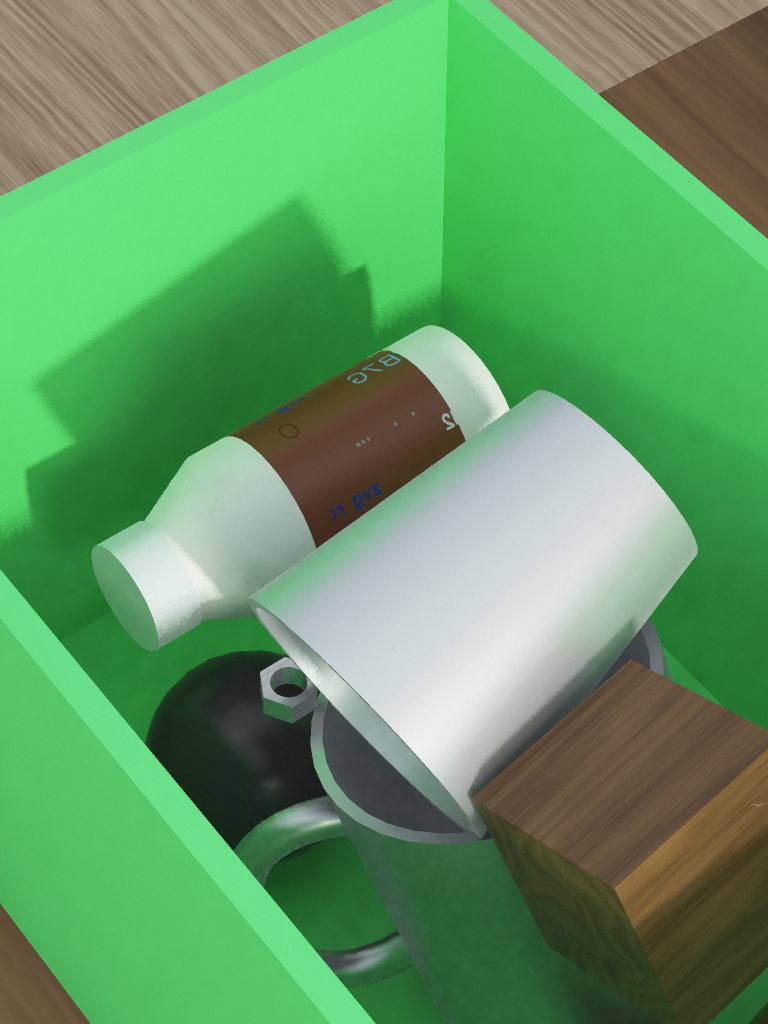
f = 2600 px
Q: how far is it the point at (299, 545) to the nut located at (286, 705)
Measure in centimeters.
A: 5.0 centimetres
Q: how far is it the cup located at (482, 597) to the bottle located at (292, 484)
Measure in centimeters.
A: 10.4 centimetres
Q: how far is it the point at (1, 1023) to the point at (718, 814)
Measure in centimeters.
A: 23.2 centimetres
